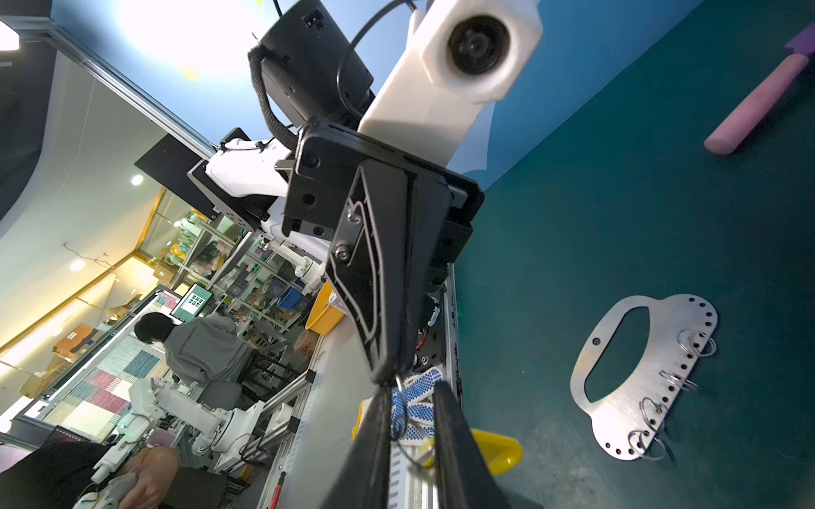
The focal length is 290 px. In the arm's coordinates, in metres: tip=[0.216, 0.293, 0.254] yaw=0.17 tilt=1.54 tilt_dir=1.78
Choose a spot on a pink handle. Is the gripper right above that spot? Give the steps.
Pink handle: pixel (748, 113)
Where the gripper would land: (407, 395)
Gap right in the image ≈ 0.284 m
Gap up in the image ≈ 0.253 m
Image right, in the arm's axes = (cos(yaw), sin(yaw)) = (cos(0.17), sin(0.17)) = (0.986, 0.169)
Image up, in the arm's axes = (-sin(yaw), cos(yaw)) = (-0.169, 0.986)
Move = gap right * image right + gap up * image up = 0.284 * (0.986, 0.169) + 0.253 * (-0.169, 0.986) = (0.237, 0.297) m
Goal = tip + move = (0.216, 0.293) + (0.237, 0.297) = (0.453, 0.590) m
Distance to move = sqrt(0.237^2 + 0.297^2) = 0.380 m
Lined up (within 0.02 m)? 0.380 >= 0.02, so no
